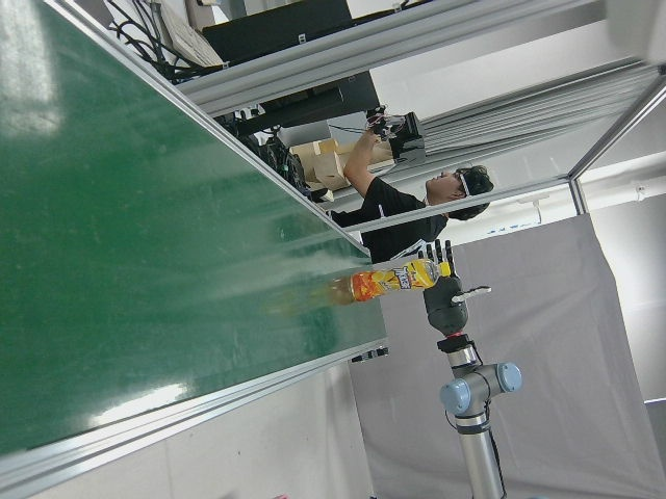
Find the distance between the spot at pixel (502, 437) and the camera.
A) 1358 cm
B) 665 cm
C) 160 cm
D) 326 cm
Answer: C
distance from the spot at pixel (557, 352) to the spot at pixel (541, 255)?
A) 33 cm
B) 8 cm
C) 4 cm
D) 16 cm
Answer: A
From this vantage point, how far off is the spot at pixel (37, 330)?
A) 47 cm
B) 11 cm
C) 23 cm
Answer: C
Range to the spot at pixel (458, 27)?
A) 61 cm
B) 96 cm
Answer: A
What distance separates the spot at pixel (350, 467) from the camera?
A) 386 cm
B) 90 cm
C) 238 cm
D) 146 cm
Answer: D
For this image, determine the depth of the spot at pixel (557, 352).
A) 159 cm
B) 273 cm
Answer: A
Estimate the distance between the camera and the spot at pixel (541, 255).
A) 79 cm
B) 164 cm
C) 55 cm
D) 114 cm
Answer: B
